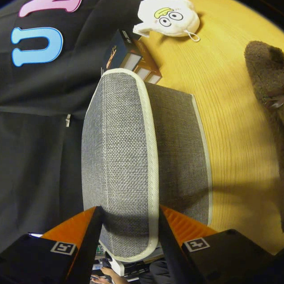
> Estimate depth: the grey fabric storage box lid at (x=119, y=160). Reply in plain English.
The camera's distance to the grey fabric storage box lid at (x=119, y=160) comes out to 131 mm.
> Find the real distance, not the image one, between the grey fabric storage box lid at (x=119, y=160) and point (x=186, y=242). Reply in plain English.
The Euclidean distance from the grey fabric storage box lid at (x=119, y=160) to point (x=186, y=242) measures 96 mm.
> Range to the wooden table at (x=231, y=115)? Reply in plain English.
The distance from the camera to the wooden table at (x=231, y=115) is 210 mm.
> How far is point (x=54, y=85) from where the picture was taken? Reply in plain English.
The camera is separated from point (x=54, y=85) by 786 mm.
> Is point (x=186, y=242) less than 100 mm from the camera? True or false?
true
